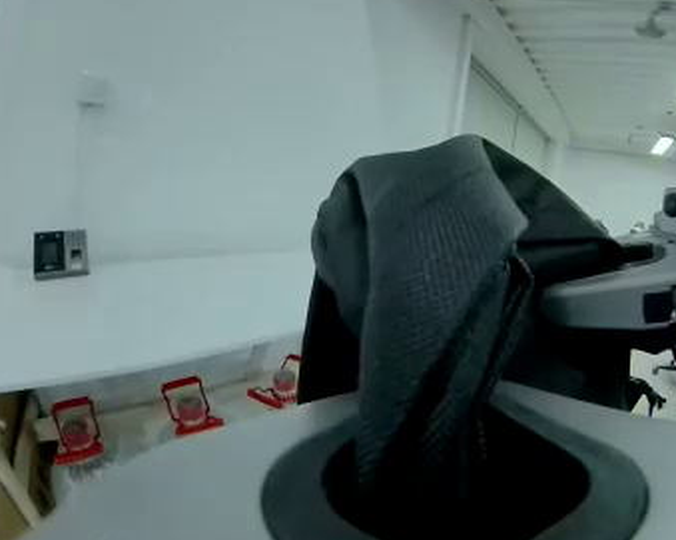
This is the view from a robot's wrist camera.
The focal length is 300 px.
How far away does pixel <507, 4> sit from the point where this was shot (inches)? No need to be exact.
60 in.
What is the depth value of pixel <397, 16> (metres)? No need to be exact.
1.32 m.
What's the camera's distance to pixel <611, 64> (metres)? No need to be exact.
1.67 m.
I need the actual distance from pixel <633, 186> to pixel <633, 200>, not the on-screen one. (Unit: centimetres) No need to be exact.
26 cm.
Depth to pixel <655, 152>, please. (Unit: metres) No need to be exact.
2.67 m.
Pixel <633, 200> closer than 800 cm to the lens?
Yes.
